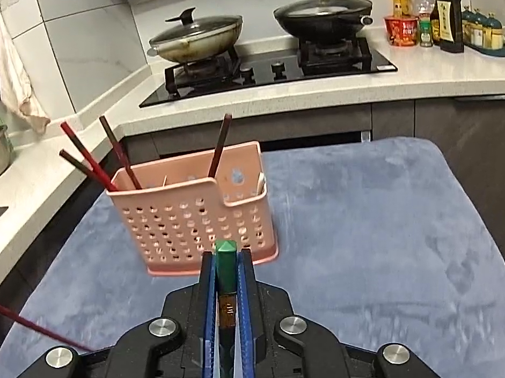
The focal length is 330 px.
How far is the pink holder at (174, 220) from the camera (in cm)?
41.3
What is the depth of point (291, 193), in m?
0.538
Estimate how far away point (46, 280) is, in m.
0.490
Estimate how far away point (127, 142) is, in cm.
93.8
